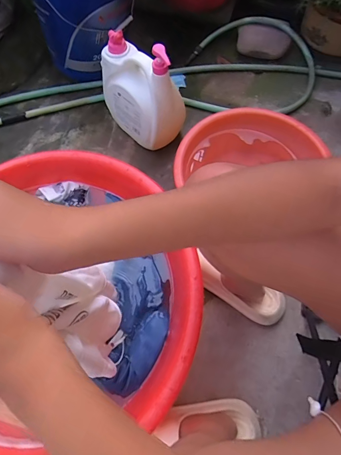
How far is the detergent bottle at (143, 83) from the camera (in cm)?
83.1
